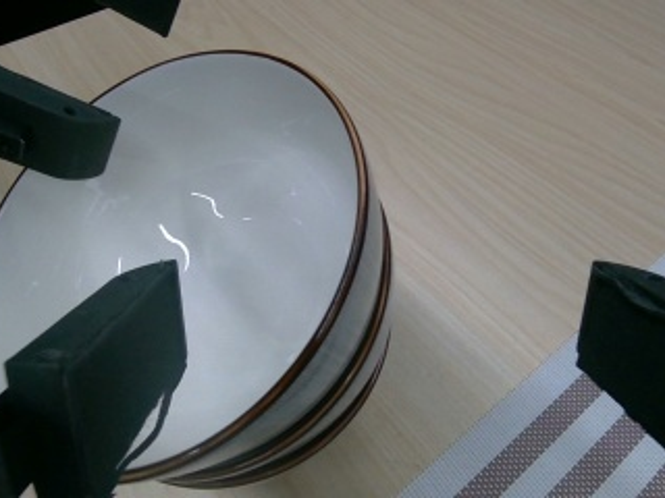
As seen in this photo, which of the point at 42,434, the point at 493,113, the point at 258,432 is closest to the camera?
the point at 42,434

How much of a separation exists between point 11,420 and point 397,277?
198 millimetres

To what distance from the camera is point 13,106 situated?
0.109 metres

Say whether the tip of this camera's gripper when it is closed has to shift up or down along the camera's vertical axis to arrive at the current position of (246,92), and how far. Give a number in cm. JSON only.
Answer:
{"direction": "up", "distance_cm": 5.4}

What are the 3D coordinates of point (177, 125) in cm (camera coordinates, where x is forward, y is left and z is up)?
(15.1, 5.1, 4.1)

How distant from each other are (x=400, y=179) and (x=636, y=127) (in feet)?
0.571

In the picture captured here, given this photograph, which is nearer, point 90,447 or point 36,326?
point 90,447

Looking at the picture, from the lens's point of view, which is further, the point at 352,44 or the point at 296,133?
the point at 352,44

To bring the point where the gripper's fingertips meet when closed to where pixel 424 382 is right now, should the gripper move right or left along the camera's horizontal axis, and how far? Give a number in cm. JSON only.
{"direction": "right", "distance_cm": 3.2}

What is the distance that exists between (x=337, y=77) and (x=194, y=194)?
209 mm

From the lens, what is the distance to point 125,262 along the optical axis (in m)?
0.159

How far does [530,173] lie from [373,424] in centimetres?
18.4

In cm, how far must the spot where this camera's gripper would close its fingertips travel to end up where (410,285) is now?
13.0

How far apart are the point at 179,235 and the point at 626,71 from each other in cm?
35.3

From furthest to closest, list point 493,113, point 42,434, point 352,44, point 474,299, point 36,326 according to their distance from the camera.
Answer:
point 352,44
point 493,113
point 474,299
point 36,326
point 42,434

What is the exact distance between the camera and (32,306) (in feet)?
0.448

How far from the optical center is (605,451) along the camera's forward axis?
7.56 inches

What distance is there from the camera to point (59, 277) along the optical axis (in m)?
0.145

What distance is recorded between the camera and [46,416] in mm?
59

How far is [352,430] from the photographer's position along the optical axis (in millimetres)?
199

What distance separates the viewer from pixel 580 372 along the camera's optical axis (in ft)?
0.692

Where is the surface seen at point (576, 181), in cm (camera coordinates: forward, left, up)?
(27.7, -15.2, 4.2)

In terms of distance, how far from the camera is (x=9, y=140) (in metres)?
0.112

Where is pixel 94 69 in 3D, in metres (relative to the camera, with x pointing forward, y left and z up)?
(0.343, 0.180, 0.136)

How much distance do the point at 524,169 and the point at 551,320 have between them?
10.5 cm

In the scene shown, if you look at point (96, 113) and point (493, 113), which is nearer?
point (96, 113)

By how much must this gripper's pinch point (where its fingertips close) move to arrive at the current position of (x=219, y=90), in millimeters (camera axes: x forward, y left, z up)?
(28, 46, 55)
